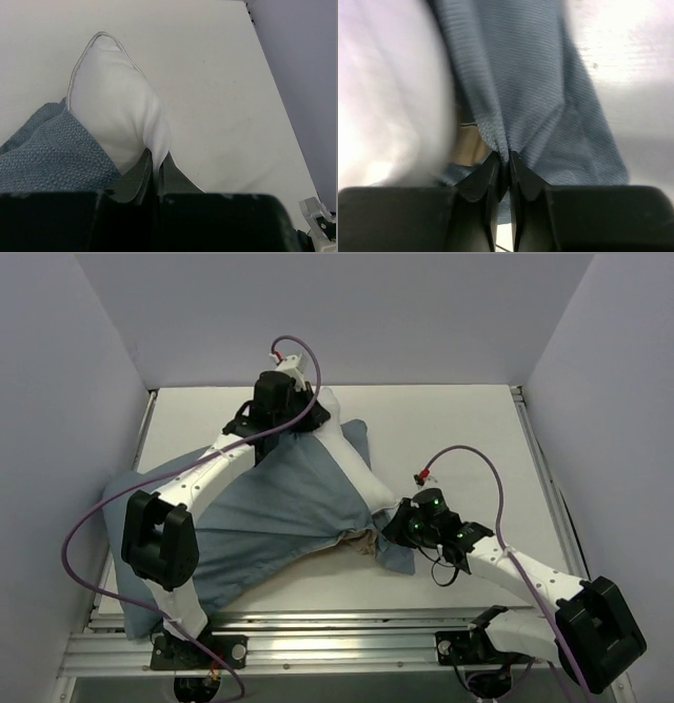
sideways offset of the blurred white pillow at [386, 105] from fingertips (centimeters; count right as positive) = -8.4
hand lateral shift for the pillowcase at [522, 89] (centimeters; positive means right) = 1.3
